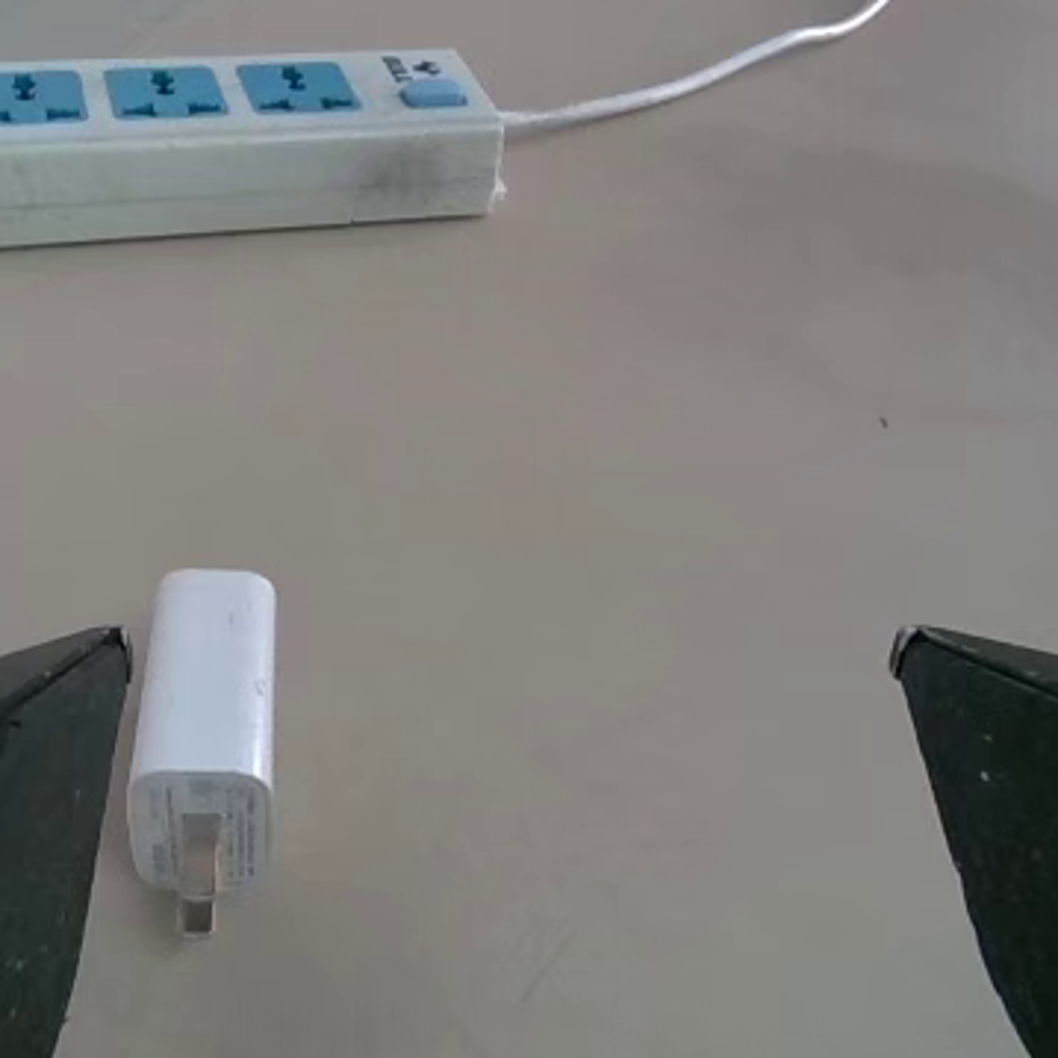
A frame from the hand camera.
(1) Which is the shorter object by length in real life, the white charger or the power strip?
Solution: The white charger
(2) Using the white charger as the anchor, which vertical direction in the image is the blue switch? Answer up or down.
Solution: Up
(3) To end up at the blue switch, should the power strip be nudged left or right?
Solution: Right
